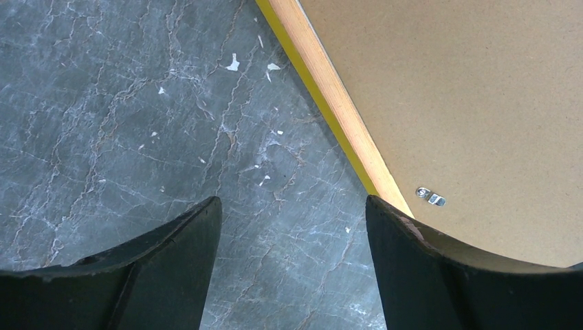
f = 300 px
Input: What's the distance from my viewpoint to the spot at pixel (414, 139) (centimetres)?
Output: About 22.4 cm
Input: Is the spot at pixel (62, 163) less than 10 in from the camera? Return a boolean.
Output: True
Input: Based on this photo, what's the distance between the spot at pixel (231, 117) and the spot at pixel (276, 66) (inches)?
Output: About 1.7 in
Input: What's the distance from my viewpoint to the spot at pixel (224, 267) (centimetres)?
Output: About 20.3 cm
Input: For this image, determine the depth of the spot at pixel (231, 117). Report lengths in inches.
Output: About 7.5 in
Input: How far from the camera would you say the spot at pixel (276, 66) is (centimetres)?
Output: About 19.3 cm
